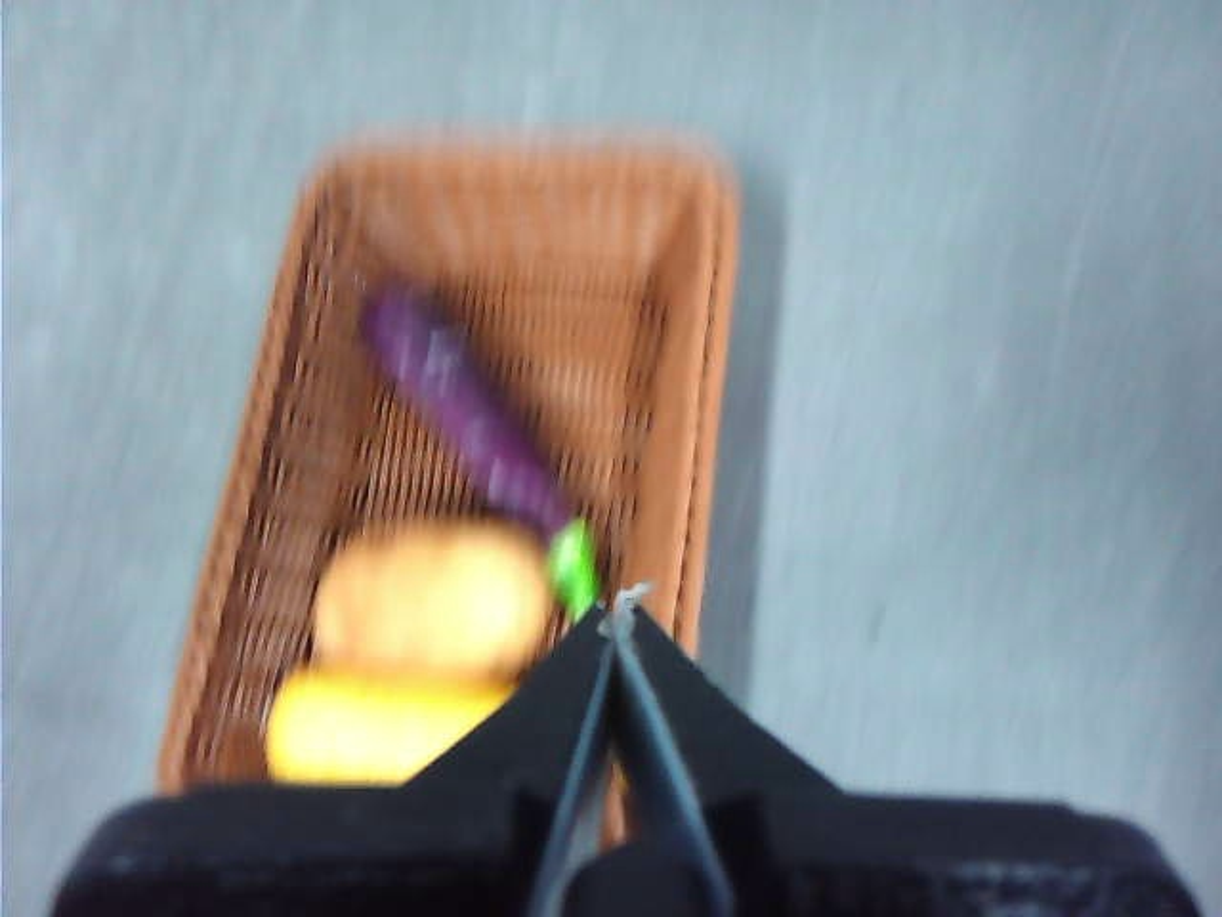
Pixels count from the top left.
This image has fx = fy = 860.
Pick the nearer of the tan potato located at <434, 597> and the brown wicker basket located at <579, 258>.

the tan potato

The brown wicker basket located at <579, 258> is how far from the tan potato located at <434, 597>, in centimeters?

17.8 centimeters

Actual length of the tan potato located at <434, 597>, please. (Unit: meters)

0.089 meters

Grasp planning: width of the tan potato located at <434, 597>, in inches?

2.1 inches

